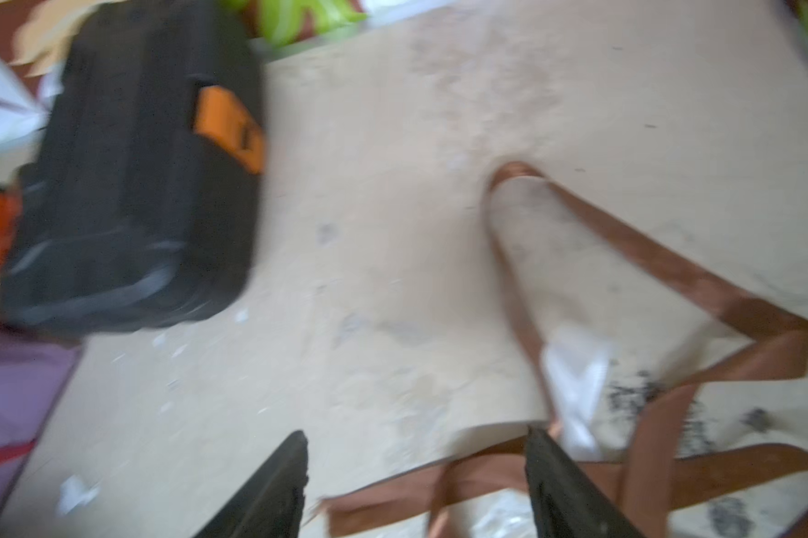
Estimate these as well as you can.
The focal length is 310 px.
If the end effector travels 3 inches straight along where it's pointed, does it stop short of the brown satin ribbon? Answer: No.
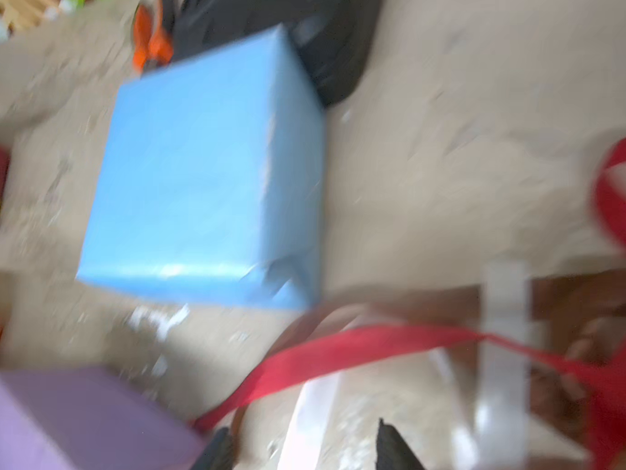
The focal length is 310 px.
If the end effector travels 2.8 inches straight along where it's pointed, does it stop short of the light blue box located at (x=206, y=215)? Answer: Yes.
